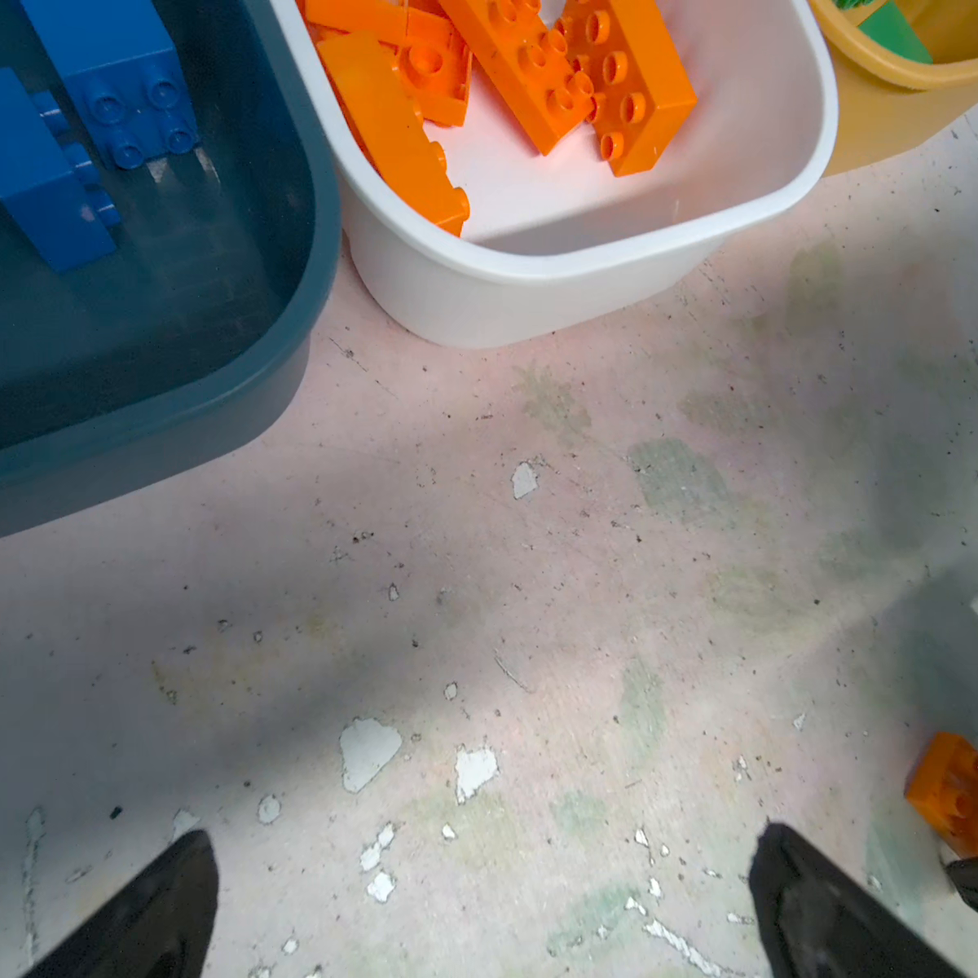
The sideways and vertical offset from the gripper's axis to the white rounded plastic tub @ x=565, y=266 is 0.023 meters right and 0.081 meters up.
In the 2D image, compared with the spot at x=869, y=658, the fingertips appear lower.
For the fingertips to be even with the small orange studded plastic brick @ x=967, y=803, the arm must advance 0.081 meters.
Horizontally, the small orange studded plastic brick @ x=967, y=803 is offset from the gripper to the right.
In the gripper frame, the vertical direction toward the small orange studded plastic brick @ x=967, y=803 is down.
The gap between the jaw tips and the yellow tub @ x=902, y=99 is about 0.273 meters.
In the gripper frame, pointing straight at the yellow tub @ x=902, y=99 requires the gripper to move up.
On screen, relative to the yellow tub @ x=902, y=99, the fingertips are lower.
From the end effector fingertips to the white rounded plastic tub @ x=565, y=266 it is 0.123 meters.
